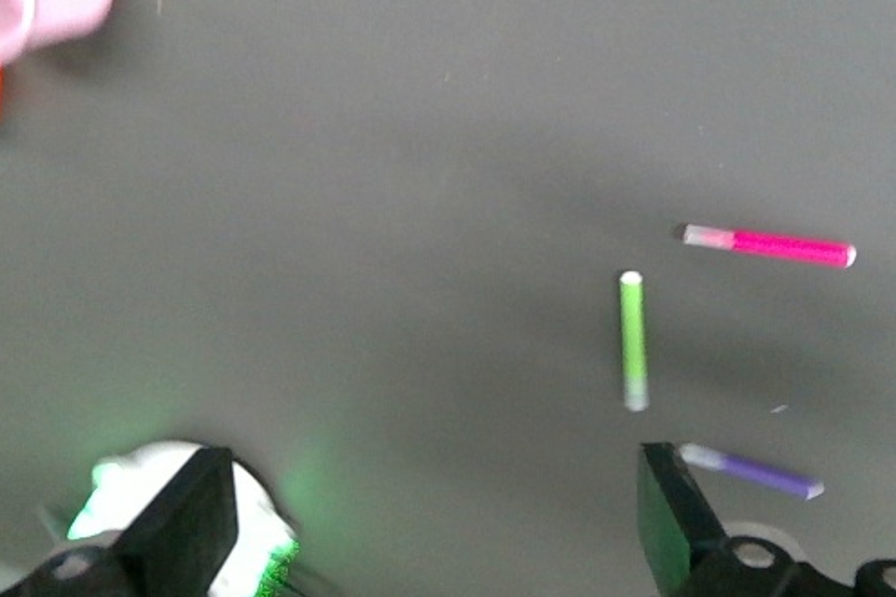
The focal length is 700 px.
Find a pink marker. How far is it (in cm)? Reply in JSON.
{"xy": [770, 245], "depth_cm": 54.5}
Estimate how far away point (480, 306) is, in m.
0.582
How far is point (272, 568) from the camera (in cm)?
68.2
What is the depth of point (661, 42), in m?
0.487
